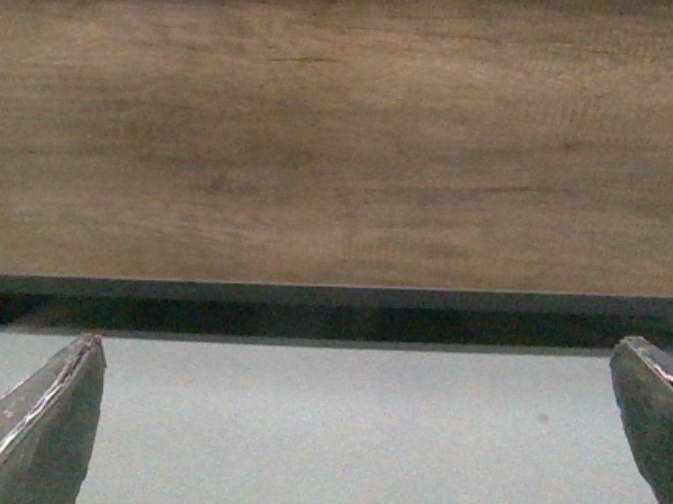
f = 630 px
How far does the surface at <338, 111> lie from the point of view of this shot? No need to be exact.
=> 61 centimetres
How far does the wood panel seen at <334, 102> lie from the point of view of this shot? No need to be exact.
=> 60 centimetres
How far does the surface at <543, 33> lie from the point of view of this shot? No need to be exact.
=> 56 centimetres
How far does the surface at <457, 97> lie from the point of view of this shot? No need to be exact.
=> 60 centimetres
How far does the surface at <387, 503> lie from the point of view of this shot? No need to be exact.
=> 66 centimetres
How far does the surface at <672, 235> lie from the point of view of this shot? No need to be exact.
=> 69 centimetres
